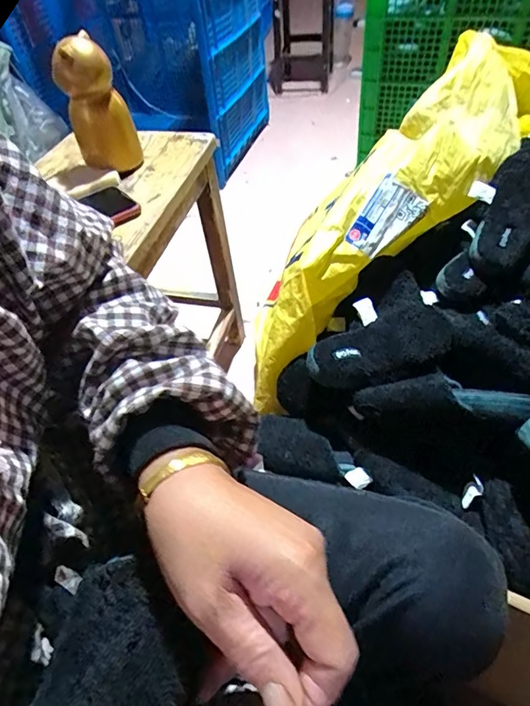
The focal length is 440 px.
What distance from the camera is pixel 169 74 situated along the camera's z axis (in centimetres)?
188.5

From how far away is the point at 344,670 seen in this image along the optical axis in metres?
0.178

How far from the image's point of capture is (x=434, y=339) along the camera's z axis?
2.088 ft

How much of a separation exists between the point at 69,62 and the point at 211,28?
923 mm

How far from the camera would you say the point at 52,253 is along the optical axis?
0.249m

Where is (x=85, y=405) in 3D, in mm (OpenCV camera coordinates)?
(-108, 31, 266)

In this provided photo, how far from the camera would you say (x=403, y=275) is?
0.736 meters

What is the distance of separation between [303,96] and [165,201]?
5.552 feet

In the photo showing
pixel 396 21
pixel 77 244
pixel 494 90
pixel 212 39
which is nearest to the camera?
pixel 77 244

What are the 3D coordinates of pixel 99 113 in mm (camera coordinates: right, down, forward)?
(-214, -309, 572)

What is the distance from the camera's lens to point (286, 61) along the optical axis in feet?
6.654

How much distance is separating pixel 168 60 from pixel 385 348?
1802 mm

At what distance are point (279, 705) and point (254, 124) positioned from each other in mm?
1843

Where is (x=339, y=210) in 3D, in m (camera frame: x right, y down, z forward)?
(0.119, -0.230, 0.713)

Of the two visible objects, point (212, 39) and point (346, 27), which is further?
point (346, 27)

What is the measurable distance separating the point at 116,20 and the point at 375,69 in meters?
1.338

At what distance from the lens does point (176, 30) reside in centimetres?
175.9

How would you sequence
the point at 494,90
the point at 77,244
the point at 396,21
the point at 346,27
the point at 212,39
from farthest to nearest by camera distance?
the point at 346,27
the point at 212,39
the point at 396,21
the point at 494,90
the point at 77,244

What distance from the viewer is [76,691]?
8.21 inches

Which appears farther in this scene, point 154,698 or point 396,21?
point 396,21

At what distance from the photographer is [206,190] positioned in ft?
2.385

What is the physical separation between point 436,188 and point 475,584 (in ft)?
2.073
